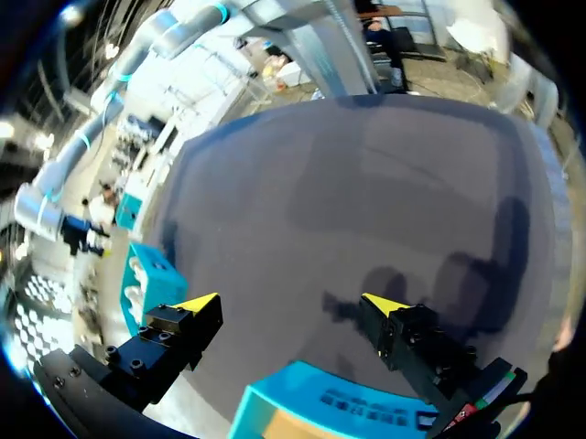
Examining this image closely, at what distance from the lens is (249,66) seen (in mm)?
2752

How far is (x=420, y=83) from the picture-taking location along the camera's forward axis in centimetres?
112.0

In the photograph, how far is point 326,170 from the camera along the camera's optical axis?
400 mm

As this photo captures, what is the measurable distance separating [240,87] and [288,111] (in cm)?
306.0

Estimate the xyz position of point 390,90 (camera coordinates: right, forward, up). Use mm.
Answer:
(793, 1123, 1072)

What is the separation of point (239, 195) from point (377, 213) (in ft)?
1.183

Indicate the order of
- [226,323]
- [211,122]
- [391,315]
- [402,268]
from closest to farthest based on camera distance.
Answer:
1. [391,315]
2. [402,268]
3. [226,323]
4. [211,122]

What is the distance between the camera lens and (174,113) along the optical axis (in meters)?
3.249

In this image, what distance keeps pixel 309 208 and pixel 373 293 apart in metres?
0.207

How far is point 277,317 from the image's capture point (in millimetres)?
344

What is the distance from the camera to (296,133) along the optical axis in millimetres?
488

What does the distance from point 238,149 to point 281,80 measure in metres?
2.103

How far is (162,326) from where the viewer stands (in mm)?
62

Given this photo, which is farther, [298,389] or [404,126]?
[404,126]

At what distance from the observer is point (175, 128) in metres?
3.299

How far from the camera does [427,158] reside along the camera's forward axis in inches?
11.53

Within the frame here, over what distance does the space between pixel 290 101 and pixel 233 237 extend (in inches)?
78.91

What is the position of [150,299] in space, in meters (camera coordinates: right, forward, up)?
(-0.396, 0.408, -0.213)

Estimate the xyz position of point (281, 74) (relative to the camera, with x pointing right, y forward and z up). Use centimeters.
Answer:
(-12.1, 185.7, 183.5)

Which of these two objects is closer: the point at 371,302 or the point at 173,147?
the point at 371,302

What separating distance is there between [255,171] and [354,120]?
29.5 cm

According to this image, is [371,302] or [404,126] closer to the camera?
[371,302]

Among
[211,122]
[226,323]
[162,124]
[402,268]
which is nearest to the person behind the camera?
[402,268]
